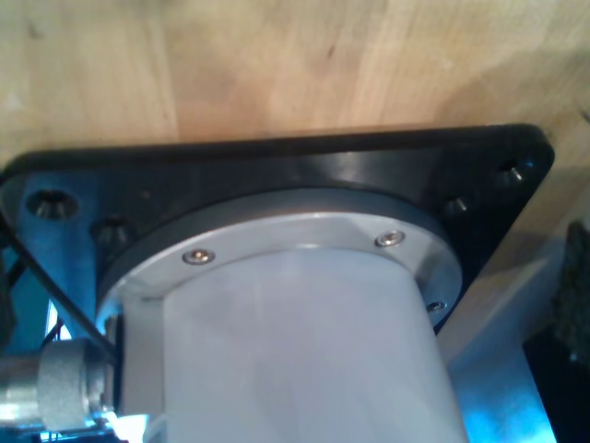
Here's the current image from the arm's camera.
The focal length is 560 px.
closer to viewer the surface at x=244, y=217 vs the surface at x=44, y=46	The surface at x=44, y=46.
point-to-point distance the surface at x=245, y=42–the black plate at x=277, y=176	3.5 cm.
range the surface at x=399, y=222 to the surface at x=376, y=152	2.2 cm.
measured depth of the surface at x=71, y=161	12.5 cm.
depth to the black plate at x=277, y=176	13.6 cm.
